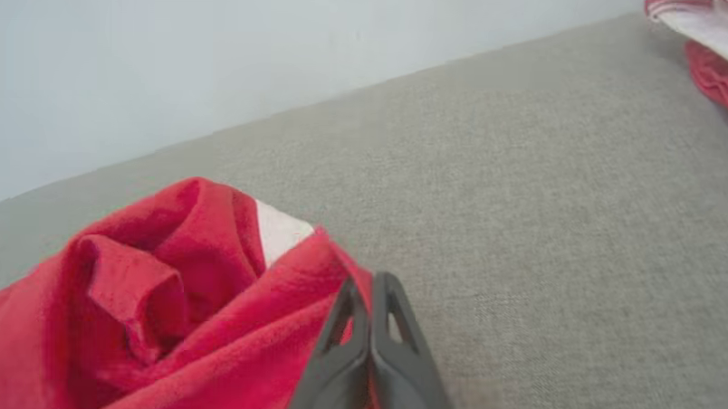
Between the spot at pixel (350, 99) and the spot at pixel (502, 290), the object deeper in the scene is the spot at pixel (350, 99).
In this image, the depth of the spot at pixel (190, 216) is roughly 19.0 centimetres.
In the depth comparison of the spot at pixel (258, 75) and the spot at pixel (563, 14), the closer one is the spot at pixel (563, 14).
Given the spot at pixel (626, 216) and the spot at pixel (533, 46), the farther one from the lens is the spot at pixel (533, 46).
